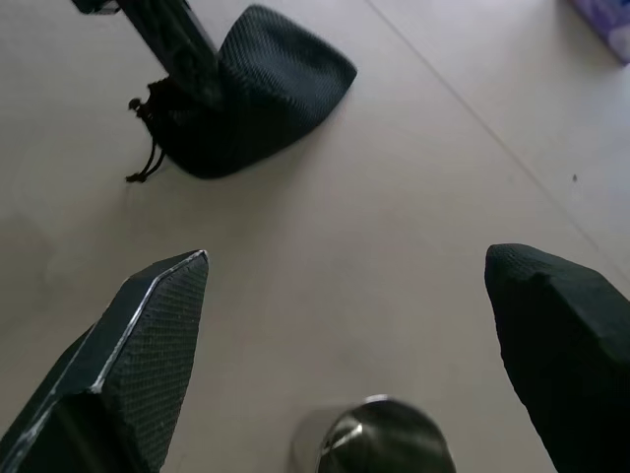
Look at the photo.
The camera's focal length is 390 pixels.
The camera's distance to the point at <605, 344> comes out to 2.3 in.
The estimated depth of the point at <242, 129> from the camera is 8.8 in.
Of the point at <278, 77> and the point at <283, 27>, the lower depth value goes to the point at <278, 77>.
